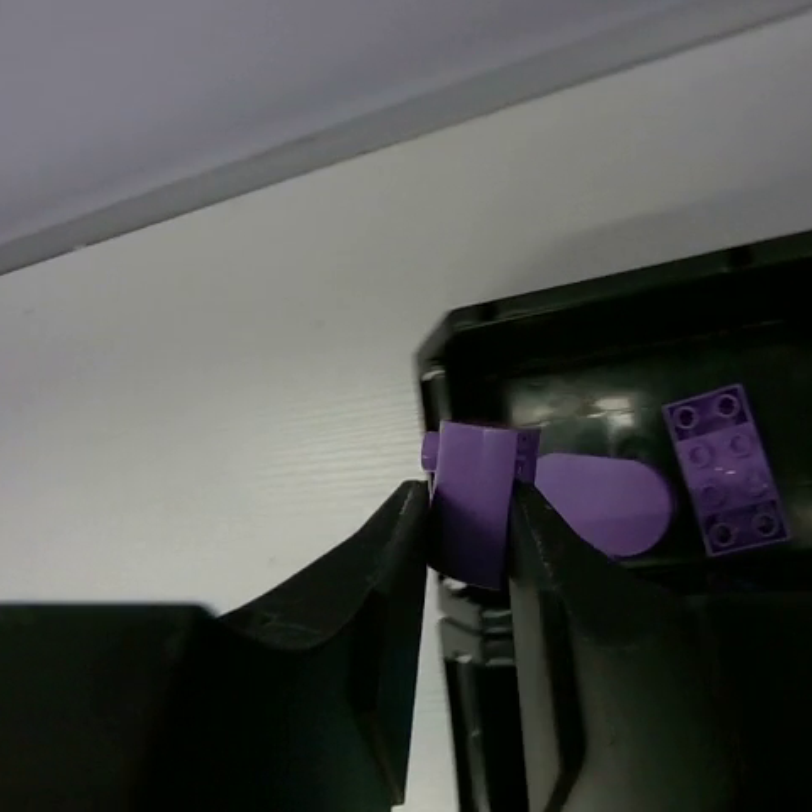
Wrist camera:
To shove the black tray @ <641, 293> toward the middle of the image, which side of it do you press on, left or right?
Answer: Right.
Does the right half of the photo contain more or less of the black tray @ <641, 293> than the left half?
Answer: More.
